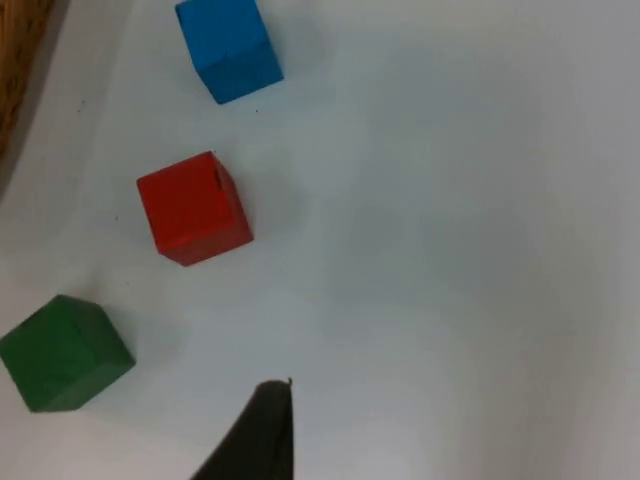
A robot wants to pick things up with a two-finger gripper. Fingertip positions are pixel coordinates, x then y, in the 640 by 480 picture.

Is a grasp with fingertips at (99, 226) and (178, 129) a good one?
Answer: No

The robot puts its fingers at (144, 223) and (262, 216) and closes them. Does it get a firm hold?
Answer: Yes

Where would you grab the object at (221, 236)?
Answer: [[149, 235], [253, 194]]

